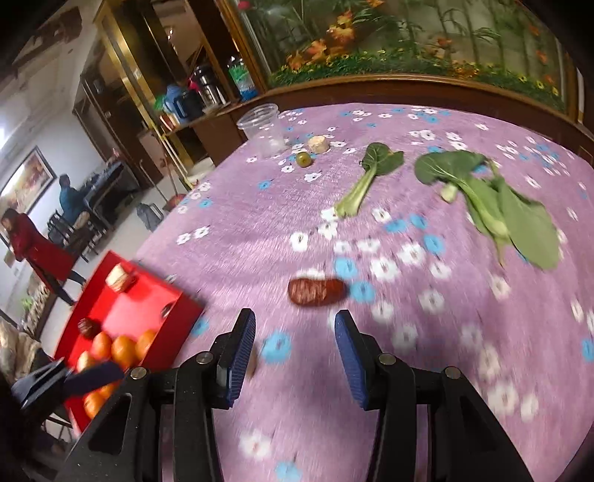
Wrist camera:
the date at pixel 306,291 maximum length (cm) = 4
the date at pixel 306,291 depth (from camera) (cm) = 17
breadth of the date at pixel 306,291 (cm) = 2
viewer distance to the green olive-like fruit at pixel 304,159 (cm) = 31
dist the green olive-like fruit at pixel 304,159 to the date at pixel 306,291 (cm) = 22
